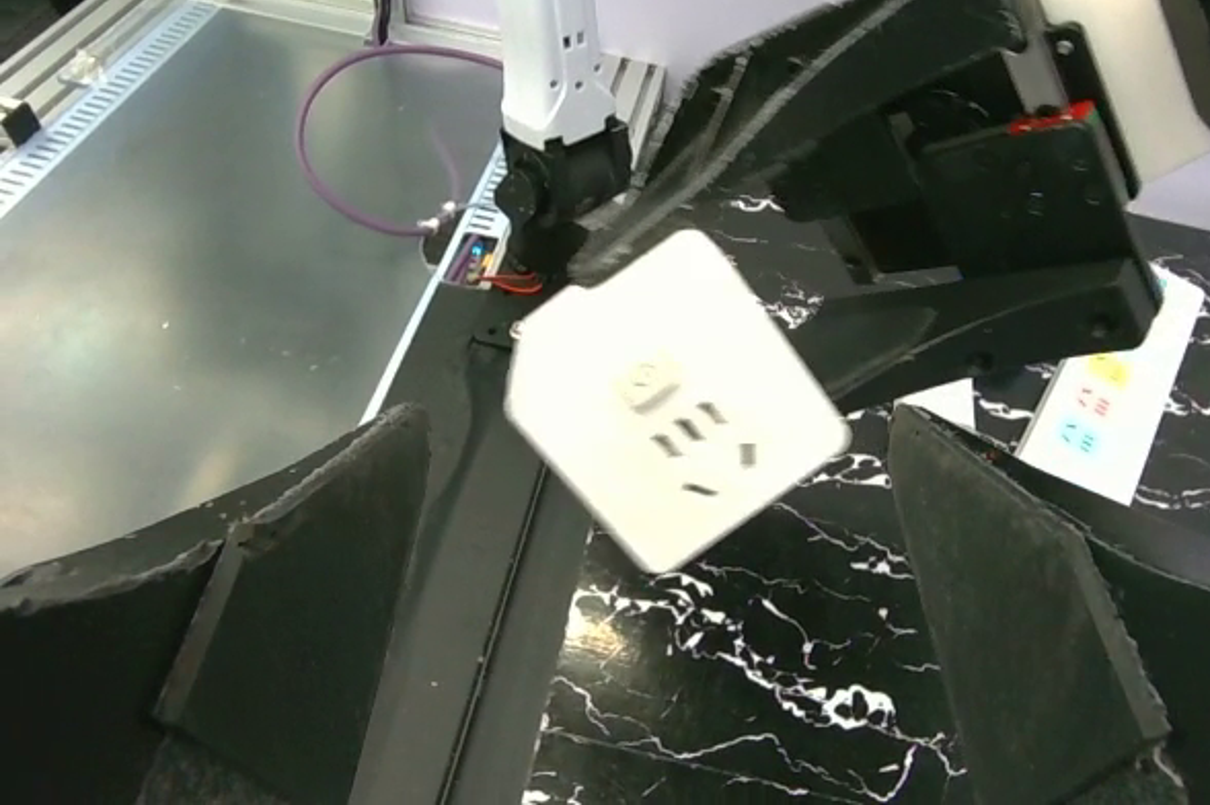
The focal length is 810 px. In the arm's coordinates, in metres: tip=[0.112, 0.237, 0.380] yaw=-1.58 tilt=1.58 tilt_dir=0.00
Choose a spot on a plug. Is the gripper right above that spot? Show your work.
Plug: at (660, 389)
Going straight down, the gripper lands at: (624, 538)
Offset right in the image ≈ 0.004 m
Offset up in the image ≈ 0.022 m
Image right, in the arm's axes = (cos(yaw), sin(yaw)) = (cos(-1.58), sin(-1.58)) = (-0.009, -1.000)
Image up, in the arm's axes = (-sin(yaw), cos(yaw)) = (1.000, -0.009)
Move = offset right · image right + offset up · image up = 0.004 · (-0.009, -1.000) + 0.022 · (1.000, -0.009) = (0.022, -0.004) m
Goal = tip + move = (0.112, 0.237) + (0.022, -0.004) = (0.134, 0.233) m
Distance to move = √(0.022² + (-0.004)²) = 0.022 m
Lined up (within 0.02 m)? 0.022 ≥ 0.02, so no
